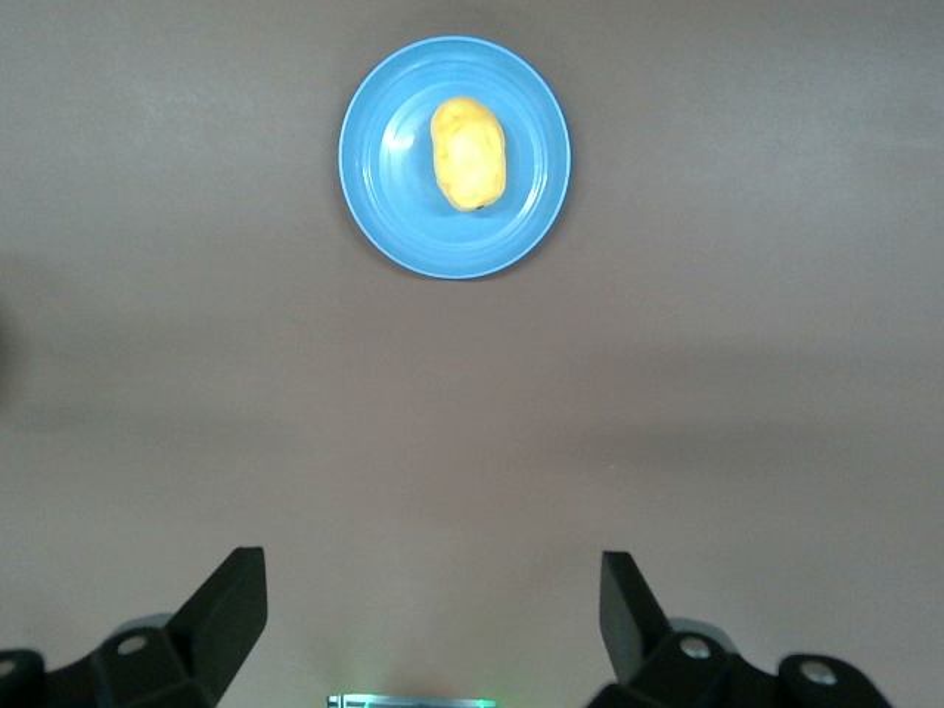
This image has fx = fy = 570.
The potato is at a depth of 46 cm.
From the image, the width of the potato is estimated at 6 cm.
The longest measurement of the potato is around 9 cm.
